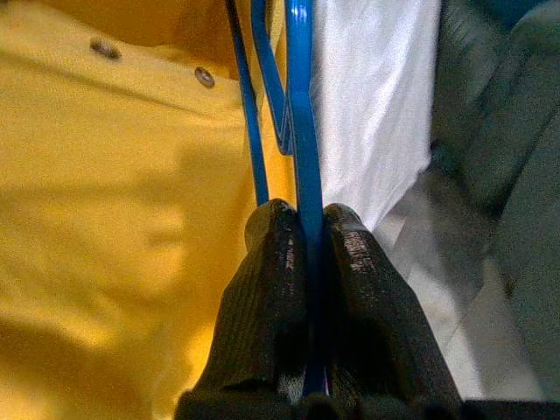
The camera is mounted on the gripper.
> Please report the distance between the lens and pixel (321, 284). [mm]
Its depth is about 79 millimeters.
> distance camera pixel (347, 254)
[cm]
About 7 centimeters from the camera.
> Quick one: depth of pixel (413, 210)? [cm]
It's 102 centimeters away.
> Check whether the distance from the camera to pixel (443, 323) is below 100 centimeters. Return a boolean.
True
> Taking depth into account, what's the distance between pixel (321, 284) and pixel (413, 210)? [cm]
Somewhere around 101 centimeters.
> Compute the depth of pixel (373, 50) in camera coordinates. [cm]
Around 44 centimeters.
